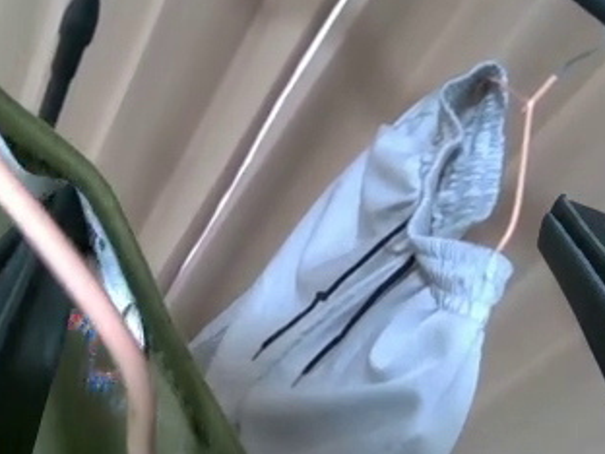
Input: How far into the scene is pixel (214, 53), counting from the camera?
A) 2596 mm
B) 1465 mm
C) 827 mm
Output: C
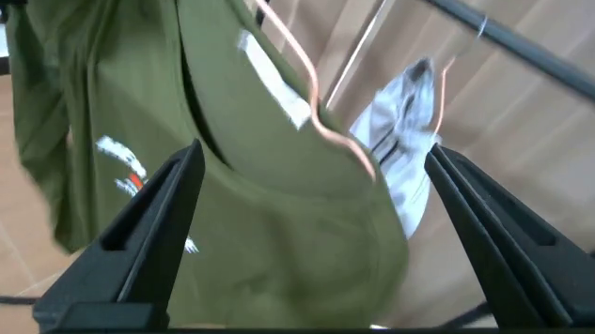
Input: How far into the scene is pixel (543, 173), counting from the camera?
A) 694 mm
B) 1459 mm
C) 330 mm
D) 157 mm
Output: A
